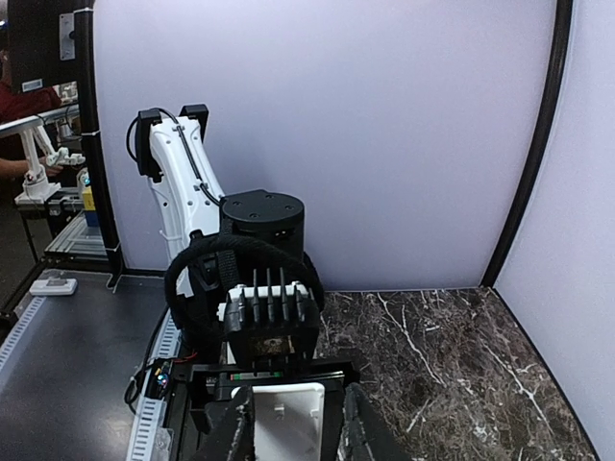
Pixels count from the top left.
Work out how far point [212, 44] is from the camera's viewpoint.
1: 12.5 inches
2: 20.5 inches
2

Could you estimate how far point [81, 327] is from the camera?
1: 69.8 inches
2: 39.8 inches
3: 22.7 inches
3

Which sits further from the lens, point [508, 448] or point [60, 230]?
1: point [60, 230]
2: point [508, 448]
1

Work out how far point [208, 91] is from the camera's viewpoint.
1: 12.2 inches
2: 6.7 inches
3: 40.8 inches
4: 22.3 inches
4

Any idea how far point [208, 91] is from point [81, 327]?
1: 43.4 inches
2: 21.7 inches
2

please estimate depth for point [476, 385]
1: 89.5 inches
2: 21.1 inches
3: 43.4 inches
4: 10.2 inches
2

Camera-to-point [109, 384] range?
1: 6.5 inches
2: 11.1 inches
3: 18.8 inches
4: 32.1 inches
3

